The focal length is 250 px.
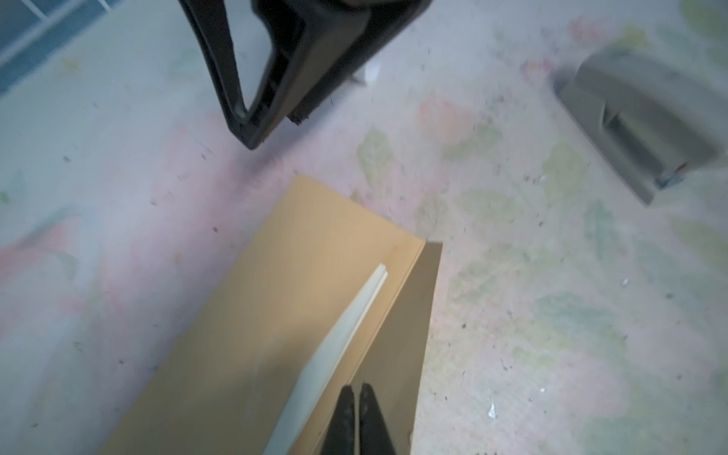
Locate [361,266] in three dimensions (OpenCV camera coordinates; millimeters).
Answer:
(5, 12, 179)

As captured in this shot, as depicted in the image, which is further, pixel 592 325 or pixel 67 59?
pixel 67 59

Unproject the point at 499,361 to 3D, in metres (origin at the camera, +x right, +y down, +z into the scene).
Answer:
(0.088, 0.064, 0.153)

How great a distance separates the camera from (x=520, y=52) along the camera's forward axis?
225 millimetres

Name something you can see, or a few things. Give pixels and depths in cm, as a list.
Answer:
- flowered table [118, 197]: 21.7 cm
- envelope [283, 276]: 18.2 cm
- letter [317, 366]: 16.1 cm

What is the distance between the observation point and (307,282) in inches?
7.03

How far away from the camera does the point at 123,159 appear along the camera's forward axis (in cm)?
23.0

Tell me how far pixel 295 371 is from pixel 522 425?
135mm

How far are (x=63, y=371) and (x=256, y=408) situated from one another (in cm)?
14.4

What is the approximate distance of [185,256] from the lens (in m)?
0.194

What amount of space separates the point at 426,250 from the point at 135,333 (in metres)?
0.212

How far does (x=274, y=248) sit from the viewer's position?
0.189 meters

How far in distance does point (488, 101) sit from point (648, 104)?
0.093m

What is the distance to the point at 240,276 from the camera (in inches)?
7.28

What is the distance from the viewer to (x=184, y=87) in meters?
0.250

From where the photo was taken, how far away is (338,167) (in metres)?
0.206

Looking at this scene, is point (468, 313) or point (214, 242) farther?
point (214, 242)
